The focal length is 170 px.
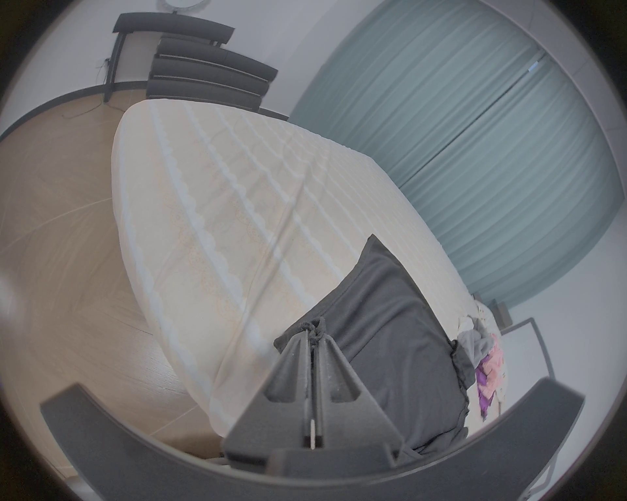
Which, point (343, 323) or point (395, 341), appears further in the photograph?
point (395, 341)

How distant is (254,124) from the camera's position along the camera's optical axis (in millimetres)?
384

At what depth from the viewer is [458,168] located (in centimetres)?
106.6

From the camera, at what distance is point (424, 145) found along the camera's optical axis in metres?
1.175

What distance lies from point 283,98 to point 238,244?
7.620 ft

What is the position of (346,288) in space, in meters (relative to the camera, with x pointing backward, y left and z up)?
(-0.245, -0.050, -0.057)

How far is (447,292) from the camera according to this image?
590 millimetres

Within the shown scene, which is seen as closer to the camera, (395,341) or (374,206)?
(395,341)

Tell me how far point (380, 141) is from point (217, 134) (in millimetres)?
1615

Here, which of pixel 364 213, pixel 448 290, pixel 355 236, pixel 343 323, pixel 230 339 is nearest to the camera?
pixel 230 339

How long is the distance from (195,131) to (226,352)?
14.18 inches

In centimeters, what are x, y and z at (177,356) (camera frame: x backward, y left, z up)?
(-11.3, 12.3, -9.7)

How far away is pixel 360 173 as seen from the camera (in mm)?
696

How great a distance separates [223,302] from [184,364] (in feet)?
0.229

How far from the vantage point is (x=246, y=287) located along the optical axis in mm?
171

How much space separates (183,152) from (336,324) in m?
0.335

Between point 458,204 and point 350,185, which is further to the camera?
point 458,204

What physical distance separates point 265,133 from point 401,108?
5.113 feet

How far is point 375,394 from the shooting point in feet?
0.574

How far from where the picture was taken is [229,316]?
147mm

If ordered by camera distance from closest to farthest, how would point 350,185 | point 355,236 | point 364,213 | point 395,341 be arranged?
point 395,341
point 355,236
point 364,213
point 350,185

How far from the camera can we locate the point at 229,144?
0.276 m

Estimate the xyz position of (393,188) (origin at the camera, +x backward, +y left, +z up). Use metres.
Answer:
(-1.045, -0.547, 0.423)
